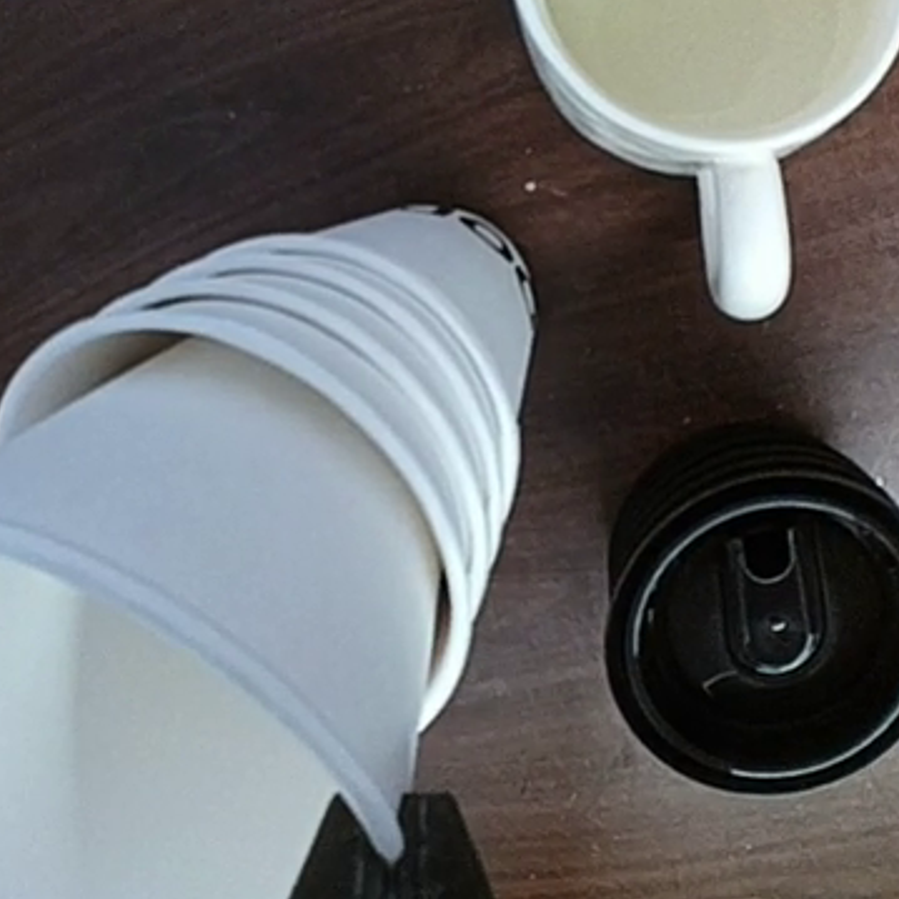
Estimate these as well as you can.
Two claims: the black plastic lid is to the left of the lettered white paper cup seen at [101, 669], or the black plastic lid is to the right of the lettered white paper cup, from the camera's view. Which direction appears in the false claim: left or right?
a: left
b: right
a
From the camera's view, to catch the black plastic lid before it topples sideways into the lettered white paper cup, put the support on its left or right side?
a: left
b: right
a
